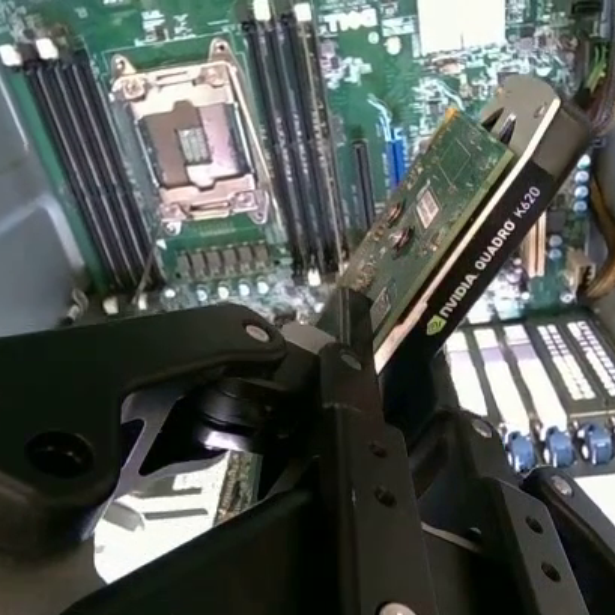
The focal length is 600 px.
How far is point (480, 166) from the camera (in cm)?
13.0
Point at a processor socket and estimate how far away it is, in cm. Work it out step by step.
Position in the image: (188, 109)
Opposite edges: (145, 151), (251, 123)
Size in the image = sqrt((251 - 145)**2 + (151 - 123)**2) = 110 px
Real size ~ 6.5 cm
Distance = focal length * real size / size in the image = 600 * 6.5 / 110 = 35.5 cm
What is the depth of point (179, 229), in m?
0.370
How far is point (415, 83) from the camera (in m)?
0.328
